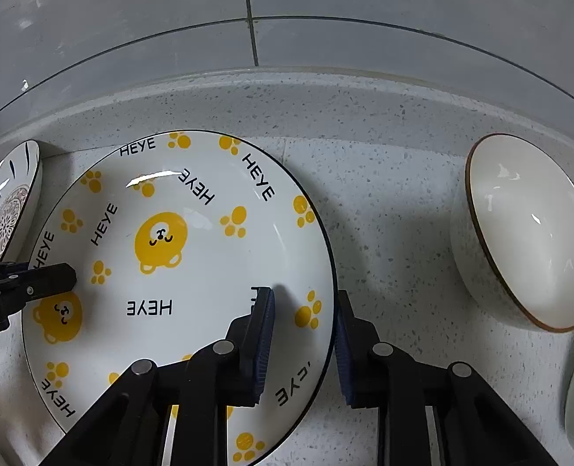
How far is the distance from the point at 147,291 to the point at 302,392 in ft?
0.32

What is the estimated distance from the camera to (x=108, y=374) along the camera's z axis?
4.27 inches

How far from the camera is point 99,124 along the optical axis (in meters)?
0.19

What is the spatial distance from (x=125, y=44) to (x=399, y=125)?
20.9 centimetres

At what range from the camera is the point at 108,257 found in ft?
0.46

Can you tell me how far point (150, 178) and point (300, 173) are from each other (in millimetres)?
96

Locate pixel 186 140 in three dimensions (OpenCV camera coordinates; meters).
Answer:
(-0.059, -0.053, 0.143)

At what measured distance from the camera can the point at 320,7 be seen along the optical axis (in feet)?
0.37

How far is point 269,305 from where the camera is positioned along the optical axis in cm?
10.4

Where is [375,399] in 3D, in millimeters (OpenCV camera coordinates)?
(25, 48, 64)

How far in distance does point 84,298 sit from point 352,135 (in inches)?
8.18

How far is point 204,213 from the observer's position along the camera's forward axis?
5.64 inches

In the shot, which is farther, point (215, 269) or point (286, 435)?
point (215, 269)

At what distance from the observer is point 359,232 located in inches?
5.89

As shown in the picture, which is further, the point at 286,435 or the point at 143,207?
the point at 143,207

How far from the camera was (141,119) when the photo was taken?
0.19 meters

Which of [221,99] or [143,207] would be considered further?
[221,99]
